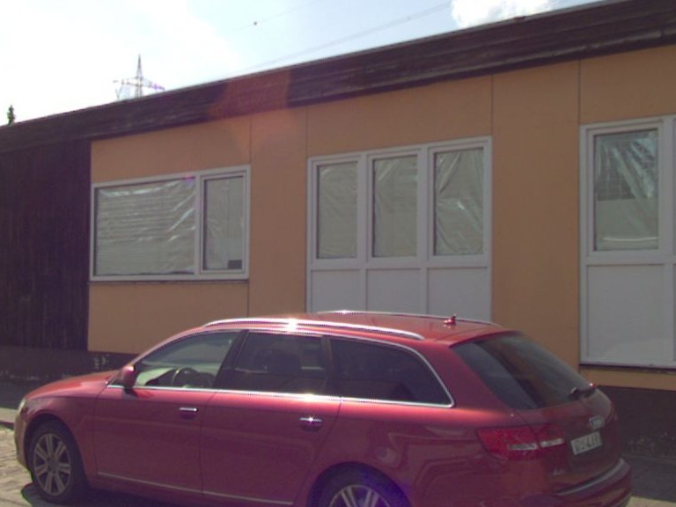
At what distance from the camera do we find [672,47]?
8183mm

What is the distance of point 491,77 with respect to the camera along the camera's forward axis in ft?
29.7

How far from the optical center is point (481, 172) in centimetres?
919

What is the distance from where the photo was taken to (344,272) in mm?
9935

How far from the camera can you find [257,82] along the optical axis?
10496 millimetres

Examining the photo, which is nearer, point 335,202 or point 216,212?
point 335,202

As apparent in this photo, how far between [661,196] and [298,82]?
4.05 meters

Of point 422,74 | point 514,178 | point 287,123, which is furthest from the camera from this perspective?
point 287,123

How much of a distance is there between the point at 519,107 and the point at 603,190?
1126mm

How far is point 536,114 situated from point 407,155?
55.7 inches

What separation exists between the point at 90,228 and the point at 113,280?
0.87 meters

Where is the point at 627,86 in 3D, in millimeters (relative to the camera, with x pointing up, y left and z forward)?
(1443, -2542, 8332)

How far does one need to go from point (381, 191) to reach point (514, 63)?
1.93m

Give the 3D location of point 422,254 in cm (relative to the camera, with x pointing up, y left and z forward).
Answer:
(-2, -86, 940)

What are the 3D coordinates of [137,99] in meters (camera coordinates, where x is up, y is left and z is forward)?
(2.01, 2.69, 11.54)

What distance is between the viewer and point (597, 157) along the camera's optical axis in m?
8.52

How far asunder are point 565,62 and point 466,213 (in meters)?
1.67

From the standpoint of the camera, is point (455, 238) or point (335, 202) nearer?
point (455, 238)

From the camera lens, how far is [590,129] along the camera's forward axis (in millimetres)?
8571

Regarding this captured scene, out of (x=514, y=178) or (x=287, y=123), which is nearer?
(x=514, y=178)

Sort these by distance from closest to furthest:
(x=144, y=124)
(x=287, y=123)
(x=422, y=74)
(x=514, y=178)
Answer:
1. (x=514, y=178)
2. (x=422, y=74)
3. (x=287, y=123)
4. (x=144, y=124)

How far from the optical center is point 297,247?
33.6 ft

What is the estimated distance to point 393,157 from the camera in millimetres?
9687
